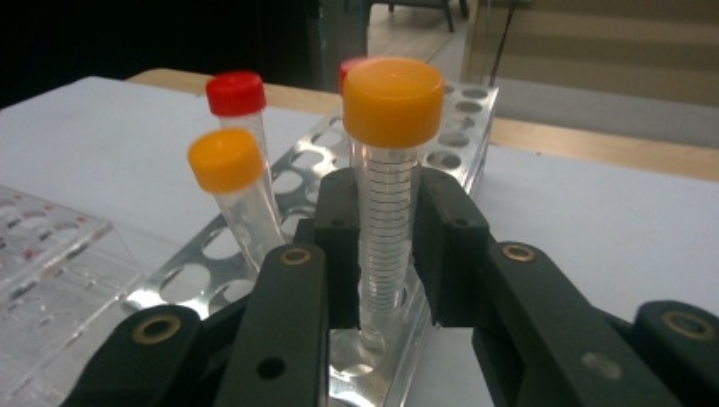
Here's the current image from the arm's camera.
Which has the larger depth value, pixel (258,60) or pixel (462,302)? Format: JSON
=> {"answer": "pixel (258,60)"}
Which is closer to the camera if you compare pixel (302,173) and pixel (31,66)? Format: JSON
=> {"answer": "pixel (302,173)"}
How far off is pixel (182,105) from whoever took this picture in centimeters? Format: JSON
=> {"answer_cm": 44.3}
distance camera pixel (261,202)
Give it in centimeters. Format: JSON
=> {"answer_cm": 12.4}
